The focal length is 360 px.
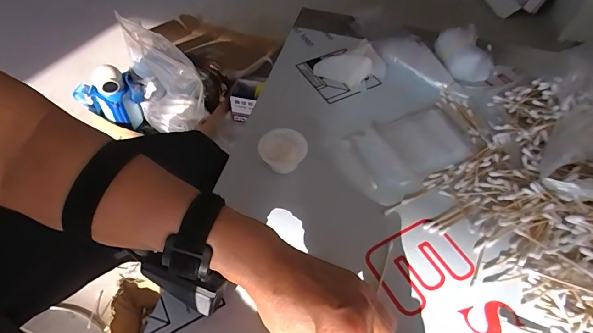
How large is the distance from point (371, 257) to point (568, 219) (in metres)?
0.185

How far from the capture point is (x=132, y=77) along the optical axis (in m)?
0.932

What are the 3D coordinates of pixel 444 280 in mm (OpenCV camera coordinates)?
(140, 108, 355)

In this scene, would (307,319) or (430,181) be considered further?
(430,181)

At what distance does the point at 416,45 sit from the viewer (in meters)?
0.522

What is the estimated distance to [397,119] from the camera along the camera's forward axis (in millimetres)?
470

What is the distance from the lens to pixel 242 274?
26.7cm

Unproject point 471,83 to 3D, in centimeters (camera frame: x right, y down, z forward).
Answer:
(24.5, -11.8, 51.2)

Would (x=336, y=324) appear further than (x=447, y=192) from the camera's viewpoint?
No

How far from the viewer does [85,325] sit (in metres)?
0.726

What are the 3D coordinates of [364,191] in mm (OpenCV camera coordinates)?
(75, 27, 404)

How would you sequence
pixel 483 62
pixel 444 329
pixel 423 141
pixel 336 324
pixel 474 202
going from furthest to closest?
1. pixel 483 62
2. pixel 423 141
3. pixel 474 202
4. pixel 444 329
5. pixel 336 324

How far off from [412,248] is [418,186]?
73 mm

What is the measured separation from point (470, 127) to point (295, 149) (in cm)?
23.1

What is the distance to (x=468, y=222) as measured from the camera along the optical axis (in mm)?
384

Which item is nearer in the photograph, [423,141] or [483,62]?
[423,141]

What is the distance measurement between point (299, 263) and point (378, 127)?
23.7 centimetres

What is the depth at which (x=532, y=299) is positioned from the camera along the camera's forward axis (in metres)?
0.344

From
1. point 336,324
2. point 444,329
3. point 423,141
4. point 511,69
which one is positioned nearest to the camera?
point 336,324

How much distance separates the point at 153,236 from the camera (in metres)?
0.263

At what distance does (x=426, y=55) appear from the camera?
1.700 feet

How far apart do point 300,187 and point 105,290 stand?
1.975 feet

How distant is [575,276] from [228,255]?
1.044ft
